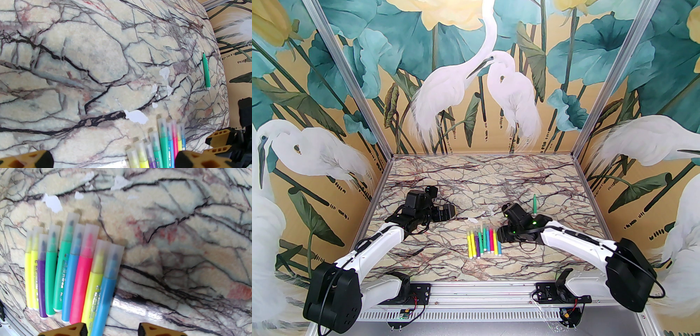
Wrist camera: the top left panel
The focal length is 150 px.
how far ahead of the gripper tips is the pens located at (159, 160) along its axis
a. 84mm
b. 250mm
c. 145mm
a
Tell me the horizontal and vertical moves to align the end effector with the pens located at (159, 160).
a. right: 88mm, down: 141mm
b. left: 88mm, up: 141mm
c. left: 88mm, down: 141mm
d. right: 88mm, up: 141mm
a
